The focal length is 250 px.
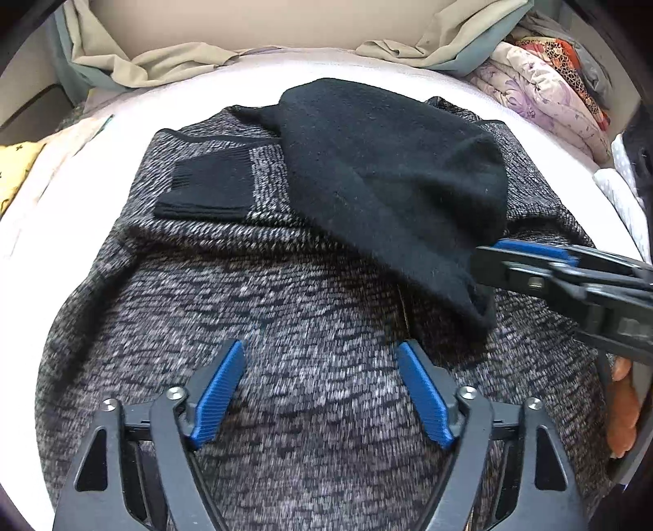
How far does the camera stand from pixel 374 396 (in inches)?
4.30

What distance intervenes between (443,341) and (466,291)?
0.099 ft

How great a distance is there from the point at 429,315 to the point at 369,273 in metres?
0.04

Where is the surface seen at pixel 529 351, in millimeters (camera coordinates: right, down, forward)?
(134, 48, 113)

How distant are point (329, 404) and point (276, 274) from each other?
0.254 ft

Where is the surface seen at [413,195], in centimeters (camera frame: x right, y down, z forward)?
(6.2, -5.3, 15.0)

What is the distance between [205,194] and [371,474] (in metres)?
0.20

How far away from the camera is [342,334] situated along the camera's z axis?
0.13m

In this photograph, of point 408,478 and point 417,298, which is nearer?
point 408,478

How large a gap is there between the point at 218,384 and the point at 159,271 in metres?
0.10

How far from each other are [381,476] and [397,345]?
0.226 ft

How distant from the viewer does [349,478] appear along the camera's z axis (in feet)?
0.29

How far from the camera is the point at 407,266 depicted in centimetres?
12.1

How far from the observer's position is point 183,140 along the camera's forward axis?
218 millimetres

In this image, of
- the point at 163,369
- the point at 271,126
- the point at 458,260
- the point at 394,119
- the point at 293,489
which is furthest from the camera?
the point at 271,126

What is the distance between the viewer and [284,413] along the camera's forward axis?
105 mm

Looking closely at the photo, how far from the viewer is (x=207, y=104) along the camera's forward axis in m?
0.30

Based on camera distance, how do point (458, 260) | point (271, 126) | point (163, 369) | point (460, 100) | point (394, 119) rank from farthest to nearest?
point (460, 100) → point (271, 126) → point (394, 119) → point (458, 260) → point (163, 369)

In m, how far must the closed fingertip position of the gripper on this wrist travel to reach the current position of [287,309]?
0.02

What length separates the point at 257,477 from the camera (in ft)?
0.28

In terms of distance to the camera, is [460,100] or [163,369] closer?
[163,369]

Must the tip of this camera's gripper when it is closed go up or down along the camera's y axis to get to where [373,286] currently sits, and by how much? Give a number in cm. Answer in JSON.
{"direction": "up", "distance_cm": 2.9}

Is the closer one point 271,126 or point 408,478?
point 408,478

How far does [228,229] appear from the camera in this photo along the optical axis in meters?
0.15

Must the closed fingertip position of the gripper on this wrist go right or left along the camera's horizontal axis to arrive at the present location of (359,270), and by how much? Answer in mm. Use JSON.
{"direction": "right", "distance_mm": 24}

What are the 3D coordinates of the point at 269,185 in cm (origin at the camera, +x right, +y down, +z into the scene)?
(-3.8, -6.9, 18.1)

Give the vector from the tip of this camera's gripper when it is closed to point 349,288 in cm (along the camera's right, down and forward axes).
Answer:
(1.8, -2.8, 1.1)
